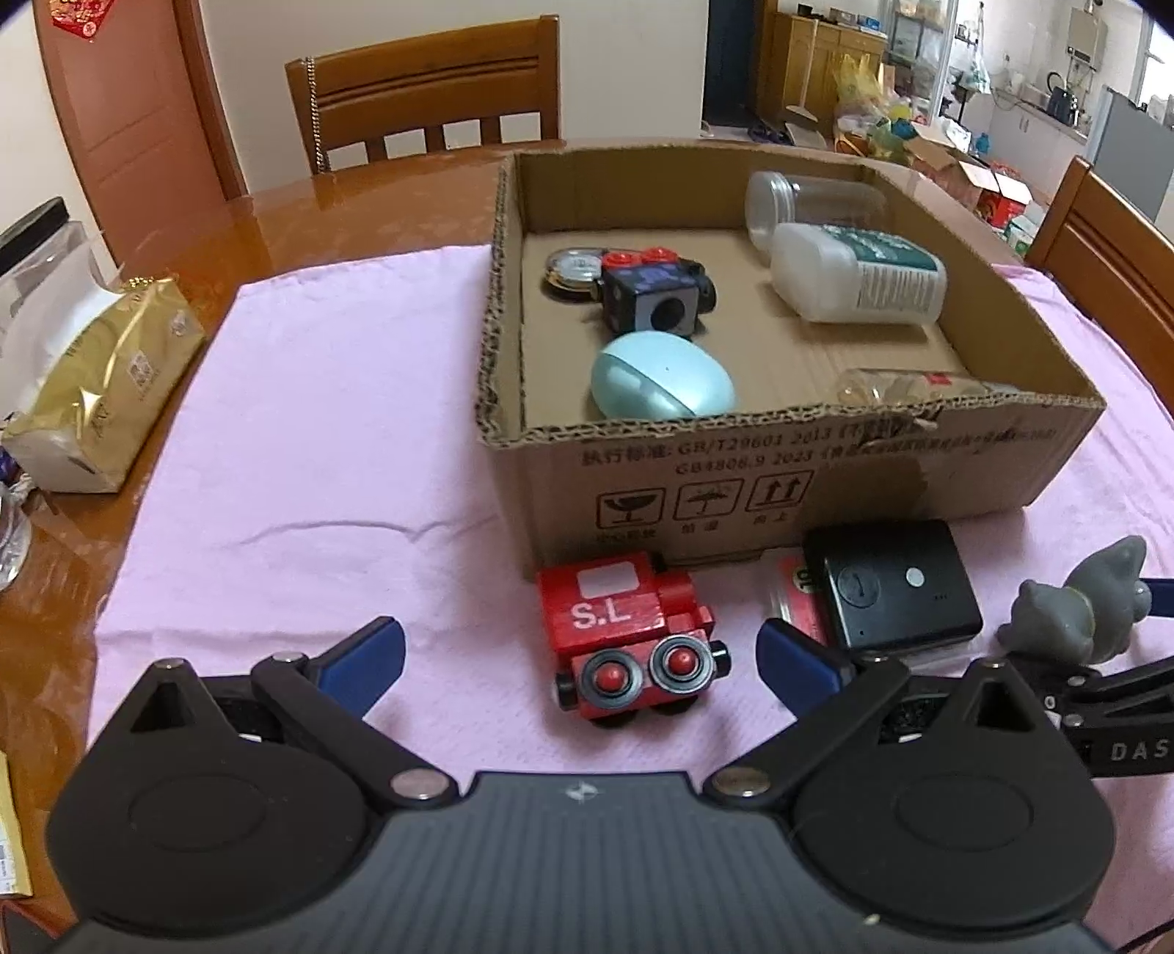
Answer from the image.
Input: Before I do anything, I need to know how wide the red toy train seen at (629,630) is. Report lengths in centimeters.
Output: Around 4.8 cm
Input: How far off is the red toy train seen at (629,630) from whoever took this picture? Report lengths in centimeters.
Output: Around 15.4 cm
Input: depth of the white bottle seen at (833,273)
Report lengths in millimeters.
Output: Around 224 mm
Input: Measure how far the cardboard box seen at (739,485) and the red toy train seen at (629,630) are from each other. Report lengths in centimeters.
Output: Around 5.4 cm
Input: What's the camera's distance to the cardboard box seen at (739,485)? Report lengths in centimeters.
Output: Around 15.7 cm
